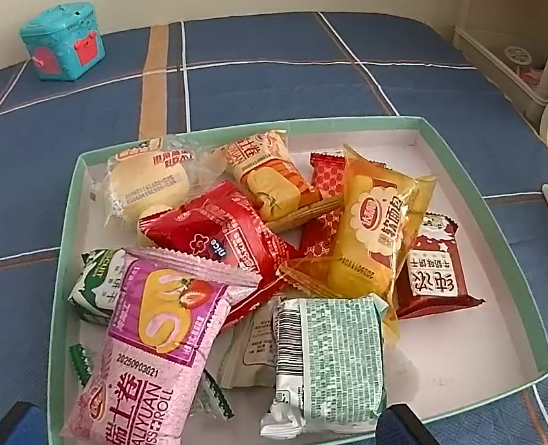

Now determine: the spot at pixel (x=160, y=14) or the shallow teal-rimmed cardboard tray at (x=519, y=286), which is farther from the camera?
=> spot at pixel (x=160, y=14)
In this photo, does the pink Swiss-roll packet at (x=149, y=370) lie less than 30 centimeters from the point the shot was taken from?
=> yes
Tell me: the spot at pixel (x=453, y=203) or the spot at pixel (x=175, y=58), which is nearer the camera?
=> spot at pixel (x=453, y=203)
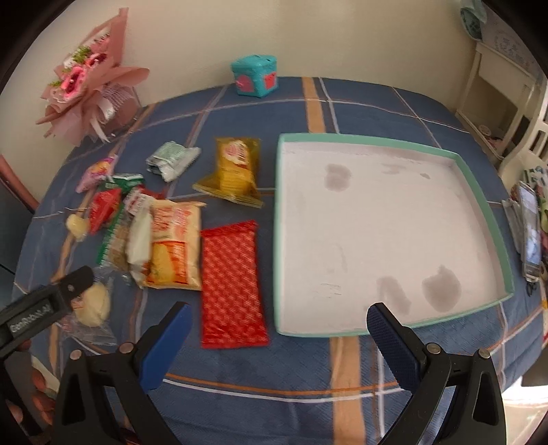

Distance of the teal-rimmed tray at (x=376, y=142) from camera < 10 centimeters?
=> no
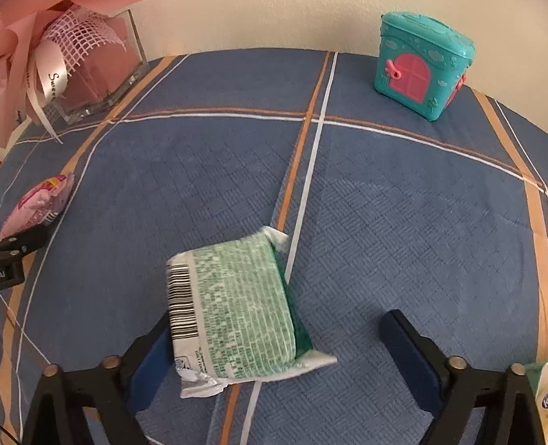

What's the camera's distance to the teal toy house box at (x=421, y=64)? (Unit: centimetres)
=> 14.2
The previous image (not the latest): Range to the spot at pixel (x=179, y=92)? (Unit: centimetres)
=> 43.5
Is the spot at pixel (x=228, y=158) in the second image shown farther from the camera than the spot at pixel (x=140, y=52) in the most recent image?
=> no
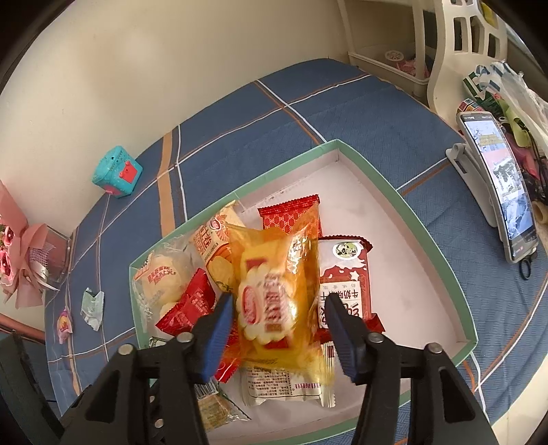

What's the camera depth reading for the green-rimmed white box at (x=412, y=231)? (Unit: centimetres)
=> 15.1
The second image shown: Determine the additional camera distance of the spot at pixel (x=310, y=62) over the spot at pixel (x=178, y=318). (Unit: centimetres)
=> 29.2
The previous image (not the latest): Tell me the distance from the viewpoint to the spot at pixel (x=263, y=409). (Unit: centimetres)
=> 9.1
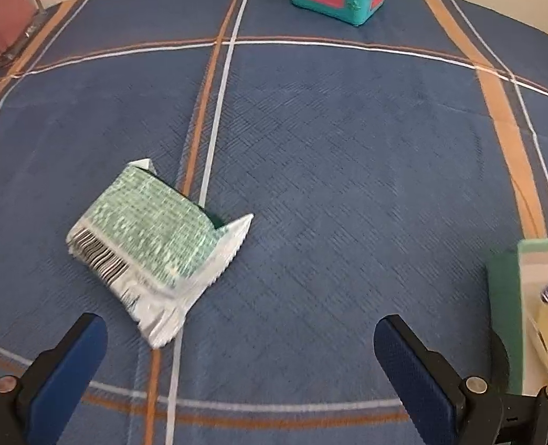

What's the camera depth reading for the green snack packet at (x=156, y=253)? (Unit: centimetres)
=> 12.1
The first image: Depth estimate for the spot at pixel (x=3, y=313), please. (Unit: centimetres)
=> 22.9
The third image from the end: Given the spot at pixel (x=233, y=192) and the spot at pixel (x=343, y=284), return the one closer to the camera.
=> spot at pixel (x=343, y=284)
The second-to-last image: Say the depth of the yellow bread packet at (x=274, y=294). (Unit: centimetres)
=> 11.6
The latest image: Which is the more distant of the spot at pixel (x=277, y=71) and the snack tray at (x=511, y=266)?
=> spot at pixel (x=277, y=71)
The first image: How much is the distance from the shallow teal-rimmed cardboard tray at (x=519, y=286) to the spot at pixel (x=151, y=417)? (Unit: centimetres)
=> 23.9
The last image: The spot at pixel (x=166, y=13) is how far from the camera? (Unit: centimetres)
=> 23.7
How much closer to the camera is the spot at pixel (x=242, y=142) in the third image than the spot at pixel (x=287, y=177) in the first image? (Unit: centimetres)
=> 8.6
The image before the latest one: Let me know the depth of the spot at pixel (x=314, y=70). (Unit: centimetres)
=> 32.8
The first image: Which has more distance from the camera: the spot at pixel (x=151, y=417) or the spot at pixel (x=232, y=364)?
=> spot at pixel (x=232, y=364)
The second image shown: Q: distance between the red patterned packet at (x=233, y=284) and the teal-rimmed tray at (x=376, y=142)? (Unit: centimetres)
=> 25.6
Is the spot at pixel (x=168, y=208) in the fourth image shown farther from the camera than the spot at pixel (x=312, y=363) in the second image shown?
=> yes
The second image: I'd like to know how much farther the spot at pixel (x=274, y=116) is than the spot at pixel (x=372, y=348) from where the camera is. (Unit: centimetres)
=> 16.3
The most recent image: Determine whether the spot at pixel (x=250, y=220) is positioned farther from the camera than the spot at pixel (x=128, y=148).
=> no
